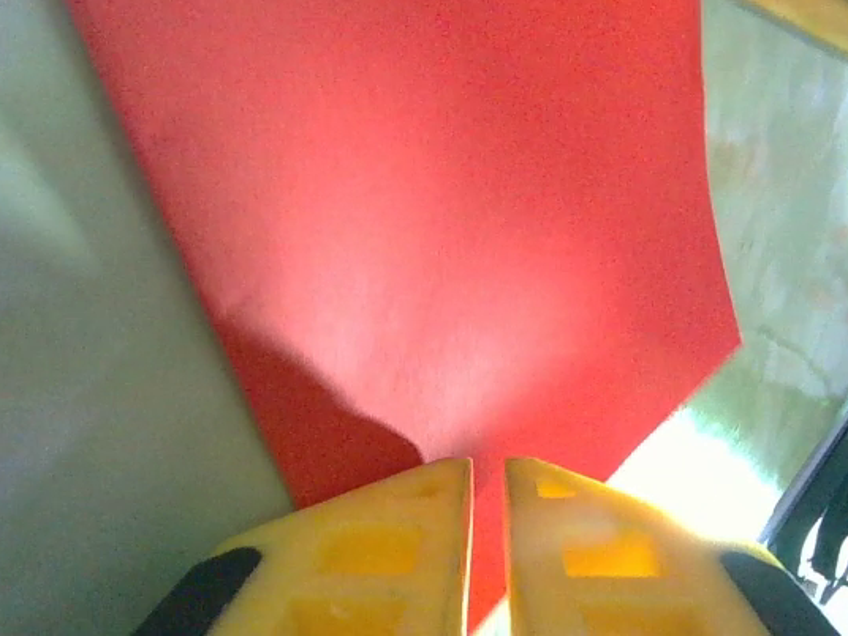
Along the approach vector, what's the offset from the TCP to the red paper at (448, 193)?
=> Around 0.5 cm to go.
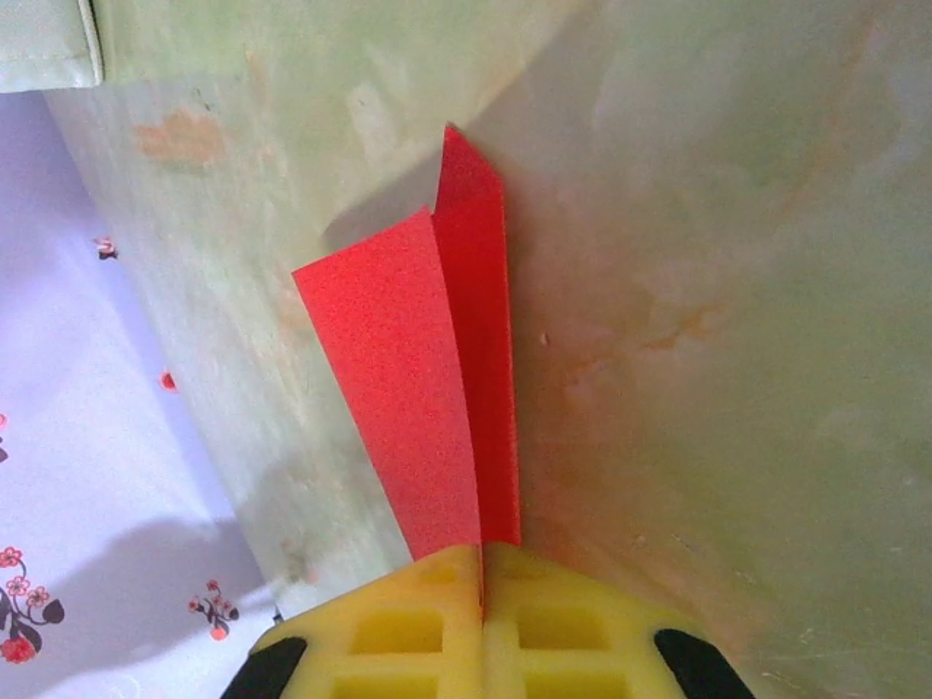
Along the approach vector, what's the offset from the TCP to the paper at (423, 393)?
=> Around 4.2 cm to go.
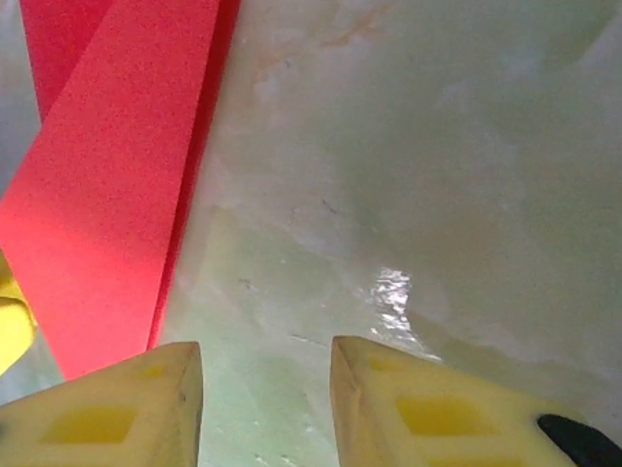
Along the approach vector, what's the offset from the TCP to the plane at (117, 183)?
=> Around 4.8 cm to go.
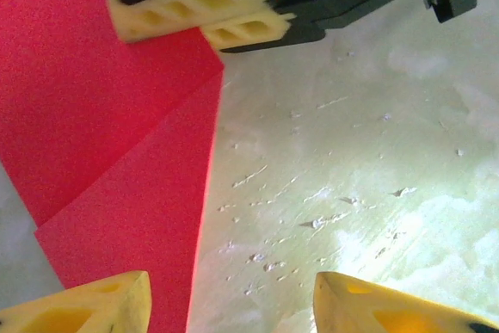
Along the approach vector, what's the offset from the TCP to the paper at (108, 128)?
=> Around 5.5 cm to go.
